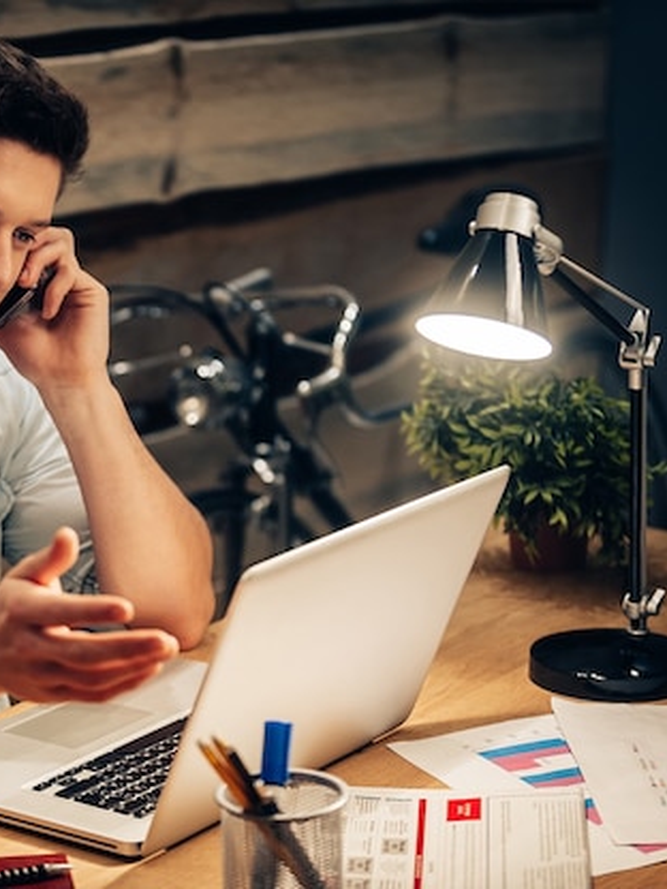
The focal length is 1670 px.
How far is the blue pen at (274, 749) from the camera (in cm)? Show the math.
Opposite edges: (278, 720), (273, 785)
Physical size across the line of sight ~ 4.8 cm
Apparent size = sqrt((278 - 273)**2 + (785 - 720)**2) = 65 px
Distance = focal length * physical size / apparent size = 1670 * 4.8 / 65 = 123.3 cm
